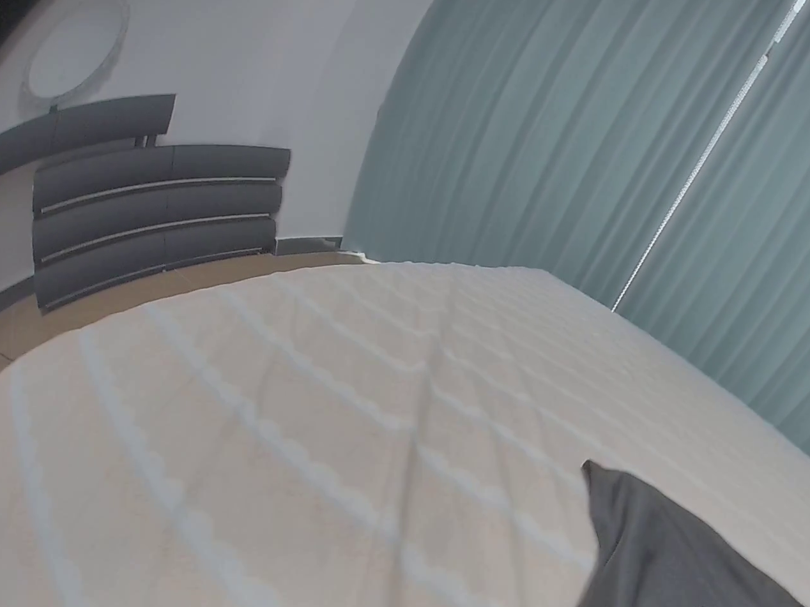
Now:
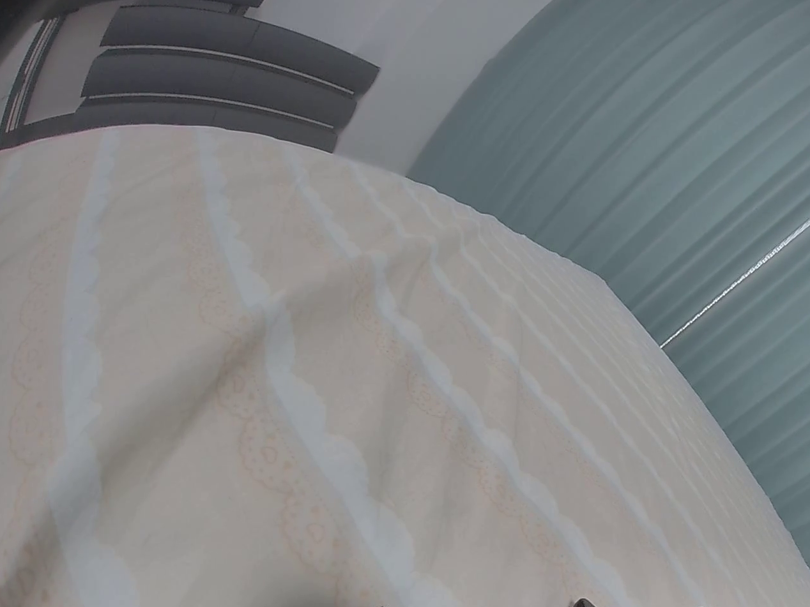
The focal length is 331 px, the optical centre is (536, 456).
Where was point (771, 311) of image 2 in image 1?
[696, 245]
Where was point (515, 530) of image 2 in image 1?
[543, 424]
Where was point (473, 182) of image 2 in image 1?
[407, 218]
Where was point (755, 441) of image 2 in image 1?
[720, 357]
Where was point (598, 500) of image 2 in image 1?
[578, 411]
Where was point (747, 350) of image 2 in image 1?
[687, 283]
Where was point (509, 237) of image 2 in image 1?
[471, 274]
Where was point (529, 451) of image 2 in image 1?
[538, 397]
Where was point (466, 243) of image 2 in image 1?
[455, 298]
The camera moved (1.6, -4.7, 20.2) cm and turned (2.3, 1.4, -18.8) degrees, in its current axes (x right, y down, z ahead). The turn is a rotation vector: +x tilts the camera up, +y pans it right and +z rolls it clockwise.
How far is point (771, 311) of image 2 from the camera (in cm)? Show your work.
In image 1: (696, 245)
Lens distortion: too large to triangulate
Estimated depth ≈ 99.5 cm
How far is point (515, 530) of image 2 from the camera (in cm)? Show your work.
In image 1: (543, 424)
Lens distortion: small
With the camera's turn undone = (543, 424) rotated by (-2.3, -1.4, 18.8) degrees = (543, 440)
Shift in y = 440 − 530 = -90 px
Pixels from centre = 440 − 456 = -16 px
Depth = (focal length × move down − pixels from centre × move ahead) / shift = (331 × (-4.7) − (-16) × 20.2) / (-90) = (-1555.7 − (-323.2)) / (-90) = -1232.5 / (-90) = 13.7 cm
